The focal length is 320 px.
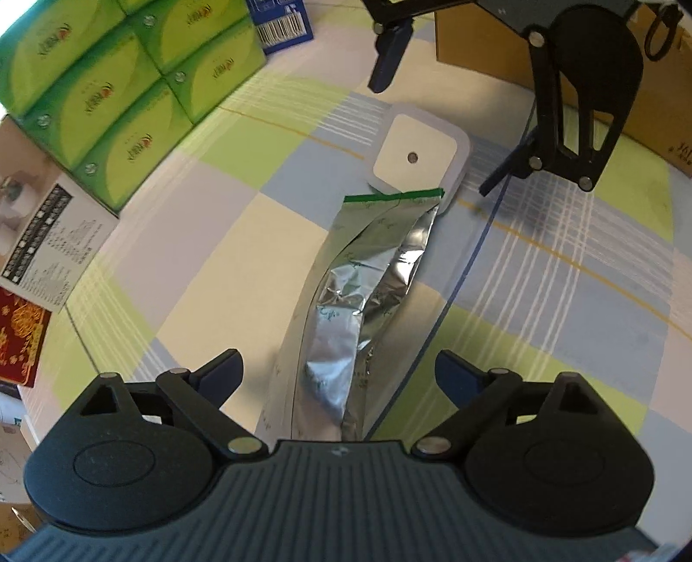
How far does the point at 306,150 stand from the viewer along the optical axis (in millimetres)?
281

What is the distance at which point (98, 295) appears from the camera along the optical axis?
265mm

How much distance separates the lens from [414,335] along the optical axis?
0.201 meters

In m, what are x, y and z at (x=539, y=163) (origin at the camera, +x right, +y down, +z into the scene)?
(0.102, -0.058, 0.137)

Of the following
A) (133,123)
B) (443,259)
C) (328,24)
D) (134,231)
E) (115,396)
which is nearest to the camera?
(115,396)

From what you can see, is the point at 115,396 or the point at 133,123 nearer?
the point at 115,396

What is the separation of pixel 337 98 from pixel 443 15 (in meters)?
0.150

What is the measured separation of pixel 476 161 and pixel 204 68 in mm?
296

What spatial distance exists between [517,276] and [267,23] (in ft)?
1.343

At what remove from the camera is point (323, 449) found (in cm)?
6.0

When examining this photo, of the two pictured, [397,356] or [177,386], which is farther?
[397,356]

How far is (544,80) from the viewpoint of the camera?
0.105 metres

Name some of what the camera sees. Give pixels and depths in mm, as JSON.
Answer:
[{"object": "checked tablecloth", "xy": [216, 241], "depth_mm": 259}, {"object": "cardboard box", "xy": [497, 47], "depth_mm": 240}, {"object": "blue box", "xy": [285, 21], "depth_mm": 325}, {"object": "crumpled silver foil bag", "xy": [358, 302], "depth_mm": 154}, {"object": "white square lidded box", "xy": [414, 151], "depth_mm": 205}]

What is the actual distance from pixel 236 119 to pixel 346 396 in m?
0.320

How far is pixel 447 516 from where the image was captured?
0.132ft

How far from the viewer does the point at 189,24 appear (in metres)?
0.227

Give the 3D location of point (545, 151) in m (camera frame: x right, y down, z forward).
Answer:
(0.102, -0.062, 0.130)

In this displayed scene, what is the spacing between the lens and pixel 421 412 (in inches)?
7.13
